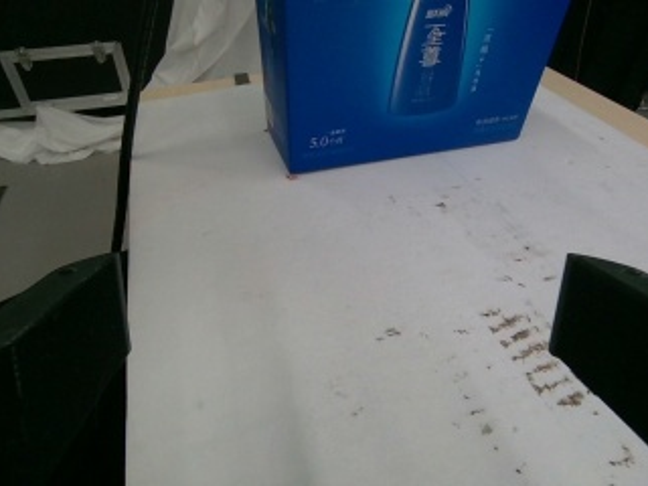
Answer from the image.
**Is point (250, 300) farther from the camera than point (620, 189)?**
No.

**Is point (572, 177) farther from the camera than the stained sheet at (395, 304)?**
Yes.

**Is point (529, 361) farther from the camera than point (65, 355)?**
Yes.

